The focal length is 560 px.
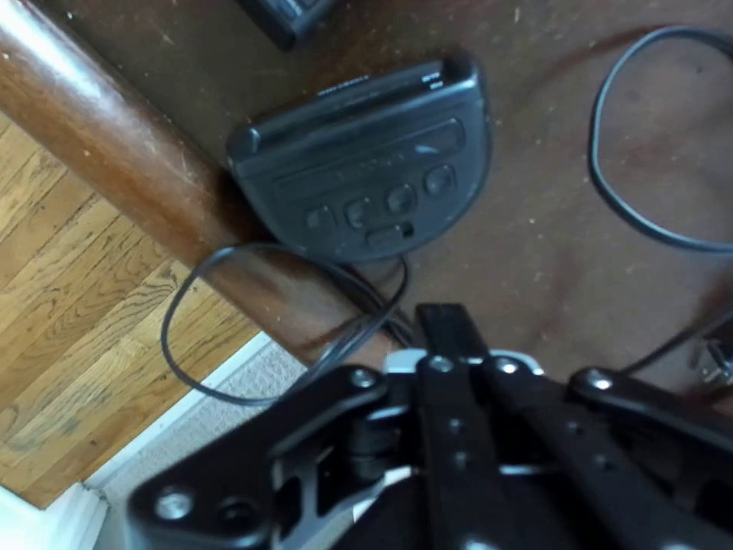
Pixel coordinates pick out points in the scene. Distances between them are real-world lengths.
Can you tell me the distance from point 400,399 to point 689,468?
55 mm

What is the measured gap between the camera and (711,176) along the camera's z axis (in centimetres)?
25.7

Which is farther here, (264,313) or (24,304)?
(24,304)

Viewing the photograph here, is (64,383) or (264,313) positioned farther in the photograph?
(64,383)

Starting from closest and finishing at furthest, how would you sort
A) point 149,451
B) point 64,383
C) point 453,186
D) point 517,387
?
point 517,387, point 453,186, point 64,383, point 149,451

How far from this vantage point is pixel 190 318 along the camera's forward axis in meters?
1.045

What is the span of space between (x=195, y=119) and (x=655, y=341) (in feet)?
0.822

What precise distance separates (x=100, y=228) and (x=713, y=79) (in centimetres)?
92.9

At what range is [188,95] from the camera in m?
0.220

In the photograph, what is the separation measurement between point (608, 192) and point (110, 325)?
102.6 centimetres

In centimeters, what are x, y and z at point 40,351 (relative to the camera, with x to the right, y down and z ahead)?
(-63.3, 14.8, 105.3)

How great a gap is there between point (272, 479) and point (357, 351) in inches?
6.54

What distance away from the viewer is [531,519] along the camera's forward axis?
85mm

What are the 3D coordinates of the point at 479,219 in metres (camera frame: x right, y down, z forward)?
(0.051, -0.025, 0.257)

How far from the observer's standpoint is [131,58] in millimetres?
212

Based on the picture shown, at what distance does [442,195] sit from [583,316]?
125 millimetres

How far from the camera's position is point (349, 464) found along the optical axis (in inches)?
4.88

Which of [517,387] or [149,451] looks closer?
[517,387]

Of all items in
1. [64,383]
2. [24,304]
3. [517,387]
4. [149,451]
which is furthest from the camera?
[149,451]

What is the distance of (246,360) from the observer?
3.577 feet

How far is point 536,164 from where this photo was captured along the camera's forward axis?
0.247 m

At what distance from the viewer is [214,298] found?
102.8cm

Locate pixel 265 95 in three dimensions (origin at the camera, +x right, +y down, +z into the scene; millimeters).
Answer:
(-41, -72, 222)
